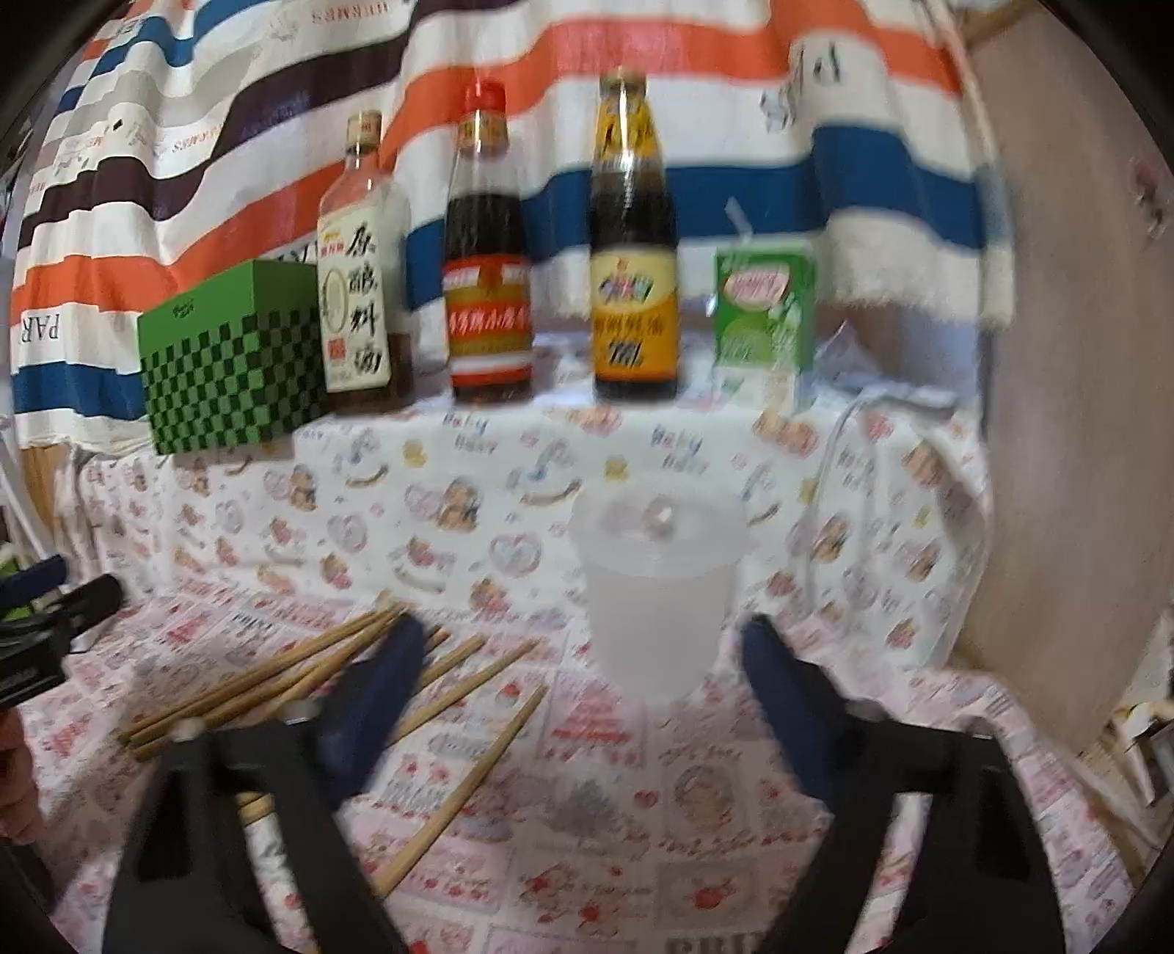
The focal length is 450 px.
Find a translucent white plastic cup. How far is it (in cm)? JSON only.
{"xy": [662, 544], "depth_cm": 20.0}
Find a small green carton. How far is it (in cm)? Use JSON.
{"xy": [764, 312], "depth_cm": 26.1}
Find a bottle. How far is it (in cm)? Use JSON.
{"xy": [486, 266], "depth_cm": 26.5}
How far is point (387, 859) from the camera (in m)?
0.13
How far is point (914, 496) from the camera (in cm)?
26.9
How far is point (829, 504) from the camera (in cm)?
28.2
